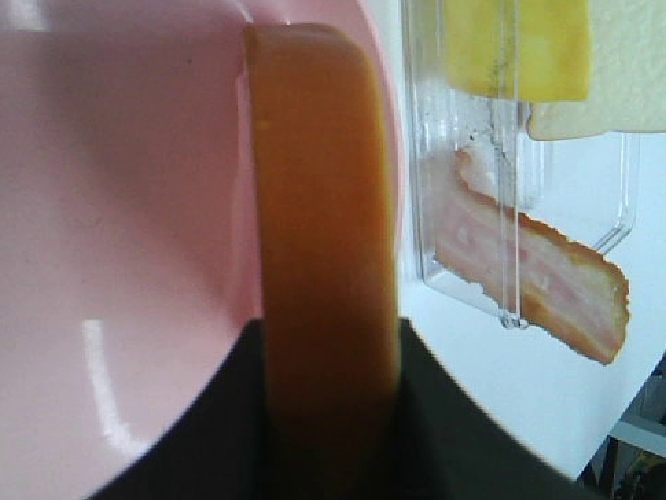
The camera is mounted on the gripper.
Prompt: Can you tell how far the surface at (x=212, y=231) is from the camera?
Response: Its depth is about 8.4 inches.

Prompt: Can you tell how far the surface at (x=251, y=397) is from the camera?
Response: Its depth is about 3.7 inches.

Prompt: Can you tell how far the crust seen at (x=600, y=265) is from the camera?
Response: Its depth is about 9.6 inches.

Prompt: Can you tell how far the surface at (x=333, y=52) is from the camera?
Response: Its depth is about 3.7 inches.

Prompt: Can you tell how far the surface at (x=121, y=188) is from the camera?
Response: Its depth is about 7.3 inches.

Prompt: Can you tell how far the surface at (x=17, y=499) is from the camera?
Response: Its depth is about 7.2 inches.

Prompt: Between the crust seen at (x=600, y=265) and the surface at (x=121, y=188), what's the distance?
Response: That's roughly 6.5 inches.

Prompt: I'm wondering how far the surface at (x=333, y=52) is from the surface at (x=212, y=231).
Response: Roughly 5.1 inches in a straight line.

